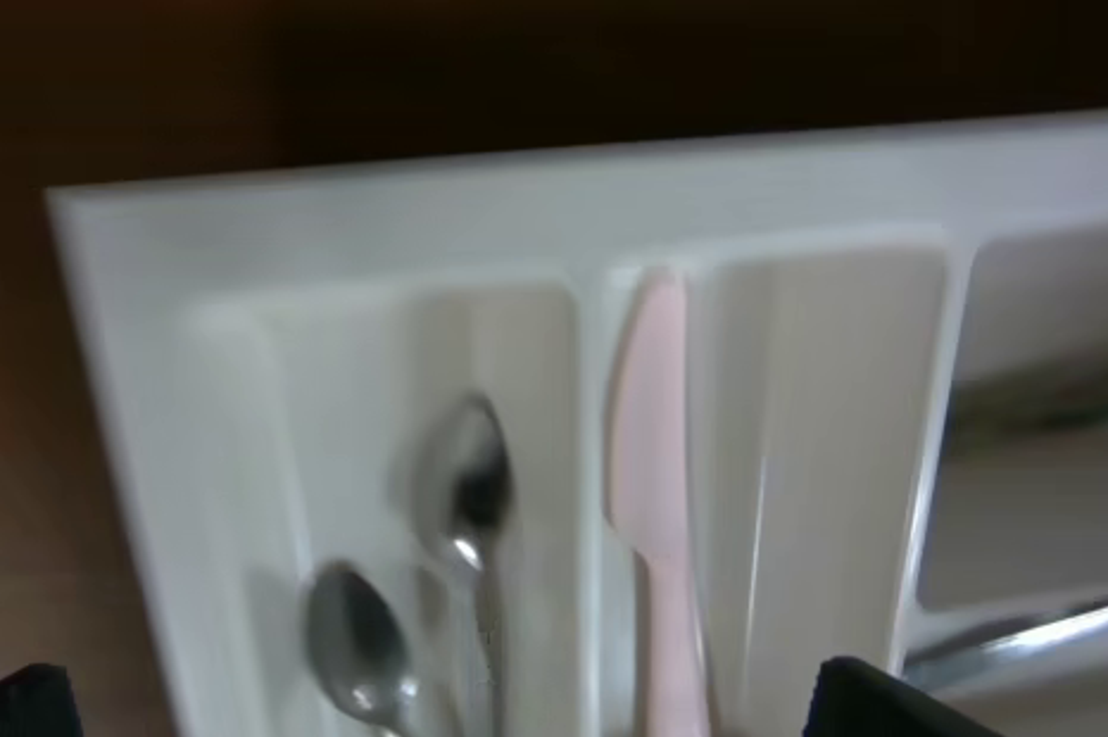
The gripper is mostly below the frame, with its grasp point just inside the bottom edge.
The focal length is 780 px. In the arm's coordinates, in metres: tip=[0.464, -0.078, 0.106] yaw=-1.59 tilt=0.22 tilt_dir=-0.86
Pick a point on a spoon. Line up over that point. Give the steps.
Spoon: pixel (355, 640)
Where the gripper would land: (375, 425)
Error right in the image ≈ -0.007 m
Error up in the image ≈ -0.061 m
Image right, in the arm's axes = (cos(yaw), sin(yaw)) = (cos(-1.59), sin(-1.59)) = (-0.019, -1.000)
Image up, in the arm's axes = (-sin(yaw), cos(yaw)) = (1.000, -0.019)
Move = error right · image right + error up · image up = -0.007 · (-0.019, -1.000) + (-0.061) · (1.000, -0.019) = (-0.061, 0.008) m
Goal = tip + move = (0.464, -0.078) + (-0.061, 0.008) = (0.403, -0.070) m
Distance to move = √((-0.061)² + 0.008²) = 0.062 m
Lined up to begin with (within 0.02 m)? 0.062 ≥ 0.02, so no
